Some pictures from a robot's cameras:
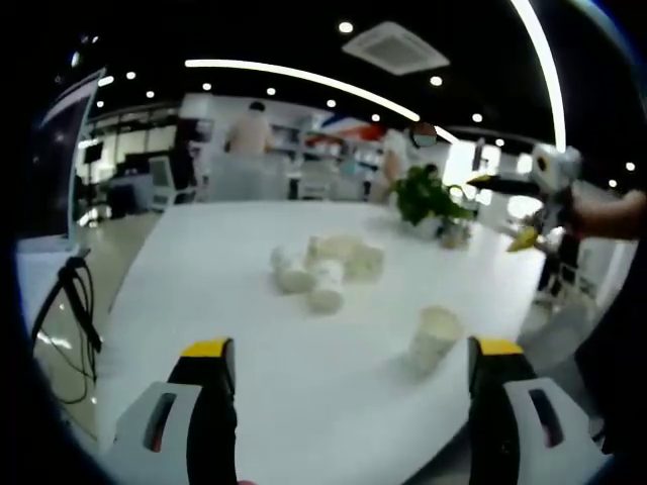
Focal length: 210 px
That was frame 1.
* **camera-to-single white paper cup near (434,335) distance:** 24.9 centimetres
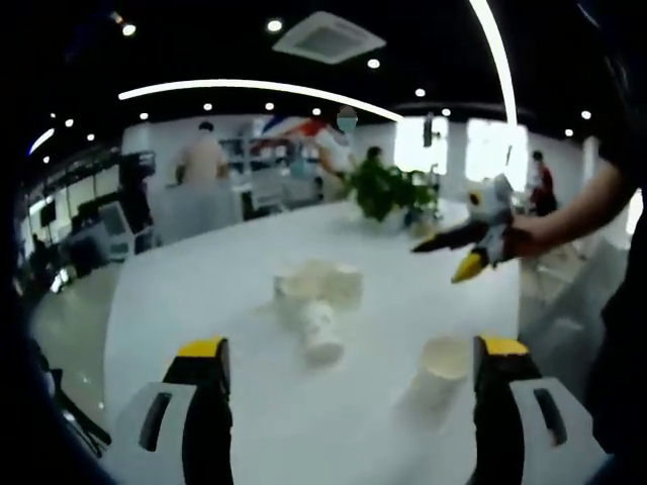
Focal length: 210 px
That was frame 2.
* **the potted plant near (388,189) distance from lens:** 76.1 centimetres
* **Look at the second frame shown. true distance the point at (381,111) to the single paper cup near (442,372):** 580.8 centimetres
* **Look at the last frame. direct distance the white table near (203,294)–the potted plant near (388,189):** 69.0 centimetres
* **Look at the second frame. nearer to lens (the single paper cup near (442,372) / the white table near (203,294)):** the single paper cup
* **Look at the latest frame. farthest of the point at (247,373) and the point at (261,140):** the point at (261,140)
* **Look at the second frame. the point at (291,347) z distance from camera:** 33.6 centimetres
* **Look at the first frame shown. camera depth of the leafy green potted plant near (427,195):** 79.7 centimetres
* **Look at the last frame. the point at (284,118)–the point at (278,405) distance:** 598.5 centimetres
